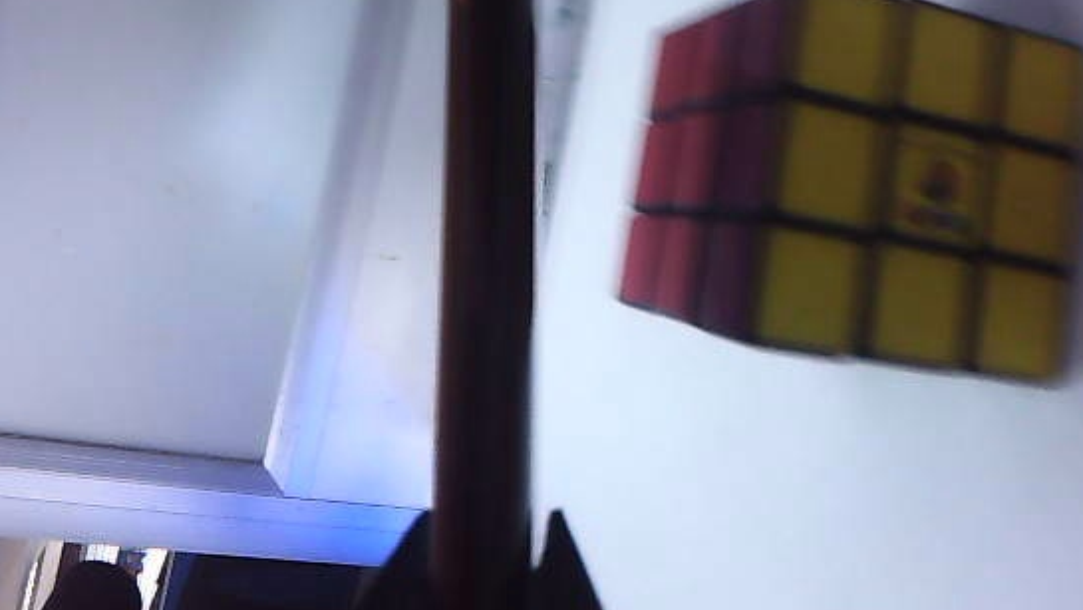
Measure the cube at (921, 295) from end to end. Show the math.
True size ≈ 1.7 cm
Endpoints: (916, 362), (926, 251)
Size in the image = sqrt((926 - 916)^2 + (362 - 251)^2) = 111 px
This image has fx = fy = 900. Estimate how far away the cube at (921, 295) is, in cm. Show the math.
Depth = focal length * true size / size in the image = 900 * 1.7 / 111 = 13.8 cm
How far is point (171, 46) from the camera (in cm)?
61.9
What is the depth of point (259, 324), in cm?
64.5
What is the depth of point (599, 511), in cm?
33.1
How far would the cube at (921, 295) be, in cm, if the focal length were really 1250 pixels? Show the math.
Depth = focal length * true size / size in the image = 1250 * 1.7 / 111 = 19.1 cm
